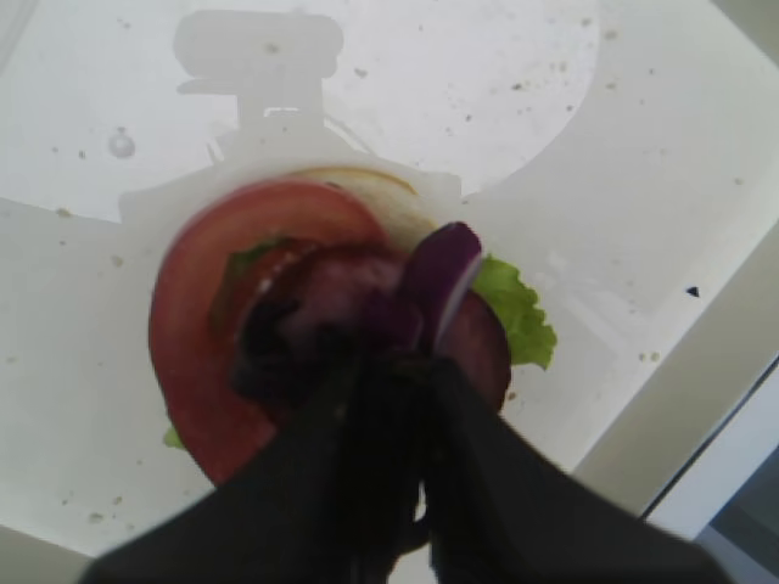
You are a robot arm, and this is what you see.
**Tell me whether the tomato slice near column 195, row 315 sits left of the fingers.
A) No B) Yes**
B)

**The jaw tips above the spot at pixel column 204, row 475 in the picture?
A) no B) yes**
B)

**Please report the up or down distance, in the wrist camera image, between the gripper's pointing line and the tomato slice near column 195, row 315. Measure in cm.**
0.9 cm up

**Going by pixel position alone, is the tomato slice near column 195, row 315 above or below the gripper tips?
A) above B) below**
A)

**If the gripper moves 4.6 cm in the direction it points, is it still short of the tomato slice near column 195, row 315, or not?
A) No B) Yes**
A)

